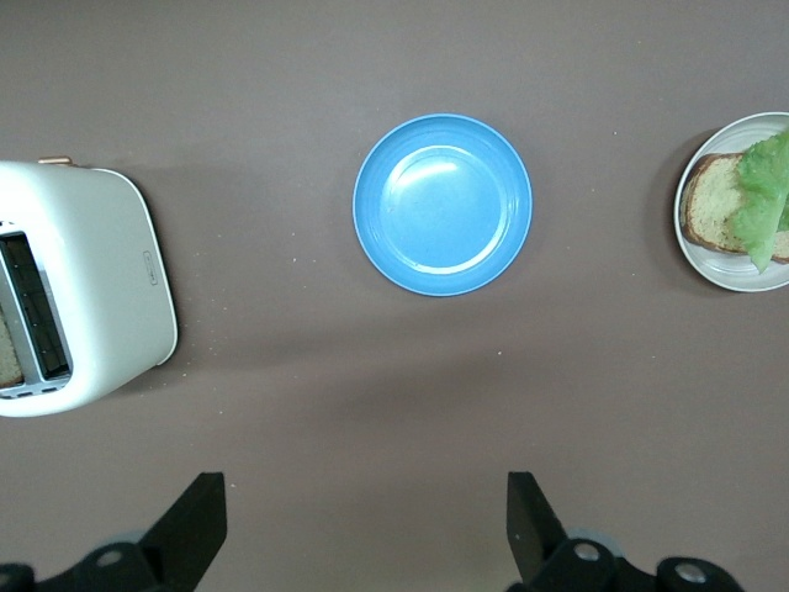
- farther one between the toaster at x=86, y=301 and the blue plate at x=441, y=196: blue plate
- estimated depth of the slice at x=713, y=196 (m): 0.534
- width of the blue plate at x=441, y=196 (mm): 198
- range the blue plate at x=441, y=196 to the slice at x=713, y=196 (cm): 30.6
